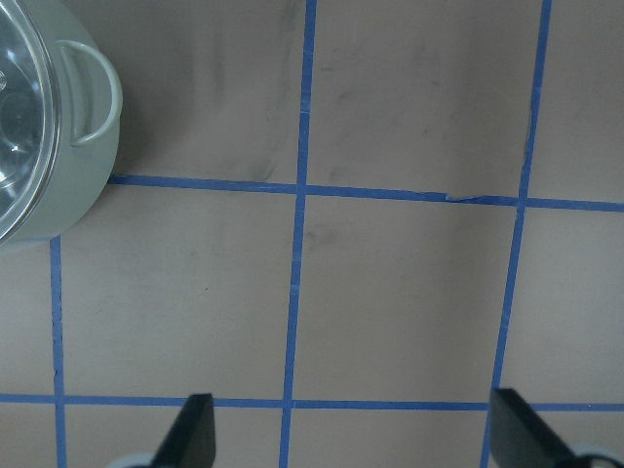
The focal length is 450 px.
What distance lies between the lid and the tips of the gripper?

38.2 centimeters

